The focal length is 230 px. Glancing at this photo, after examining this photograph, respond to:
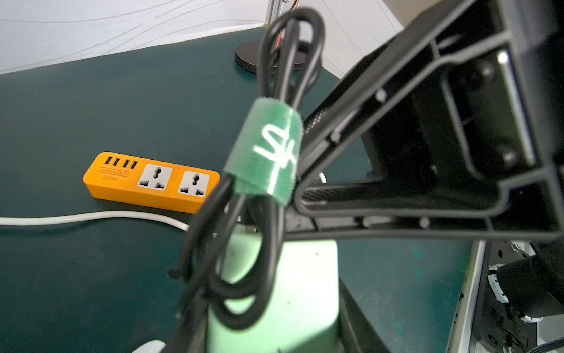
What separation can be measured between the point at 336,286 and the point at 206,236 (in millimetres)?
45

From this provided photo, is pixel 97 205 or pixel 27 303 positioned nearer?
pixel 27 303

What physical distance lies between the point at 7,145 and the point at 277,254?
1.390 ft

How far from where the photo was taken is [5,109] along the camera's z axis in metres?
0.305

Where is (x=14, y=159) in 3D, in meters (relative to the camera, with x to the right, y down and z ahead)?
(-0.345, -0.021, 0.272)

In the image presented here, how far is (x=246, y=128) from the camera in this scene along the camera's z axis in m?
0.069

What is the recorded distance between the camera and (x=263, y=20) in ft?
2.352

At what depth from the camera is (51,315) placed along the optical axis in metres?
0.209

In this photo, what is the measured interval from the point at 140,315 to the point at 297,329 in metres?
0.230

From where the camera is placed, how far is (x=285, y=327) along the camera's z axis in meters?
0.073

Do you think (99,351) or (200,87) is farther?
(200,87)

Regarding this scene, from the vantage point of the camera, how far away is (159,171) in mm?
281

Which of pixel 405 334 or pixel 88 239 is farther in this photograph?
pixel 405 334

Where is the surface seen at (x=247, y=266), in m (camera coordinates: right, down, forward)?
(-0.011, 0.026, 0.072)

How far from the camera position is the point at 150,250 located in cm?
26.0

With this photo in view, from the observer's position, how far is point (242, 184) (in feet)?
0.213

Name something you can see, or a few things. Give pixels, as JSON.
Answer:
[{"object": "green charger", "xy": [307, 280]}, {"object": "bundled black cable", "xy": [264, 156]}]

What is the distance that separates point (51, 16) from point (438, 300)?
709mm
